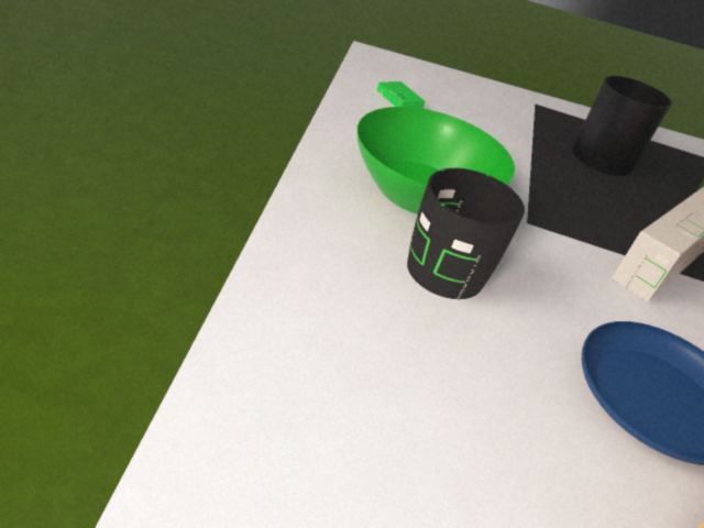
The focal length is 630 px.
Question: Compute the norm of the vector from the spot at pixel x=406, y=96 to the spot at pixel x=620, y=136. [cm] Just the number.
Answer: 27

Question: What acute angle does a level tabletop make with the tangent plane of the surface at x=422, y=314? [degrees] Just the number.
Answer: 0

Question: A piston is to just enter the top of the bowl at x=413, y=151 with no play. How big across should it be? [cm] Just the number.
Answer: 16

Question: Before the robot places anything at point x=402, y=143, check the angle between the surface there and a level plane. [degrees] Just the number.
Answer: 53

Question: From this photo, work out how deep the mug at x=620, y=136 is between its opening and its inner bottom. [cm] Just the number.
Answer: 9

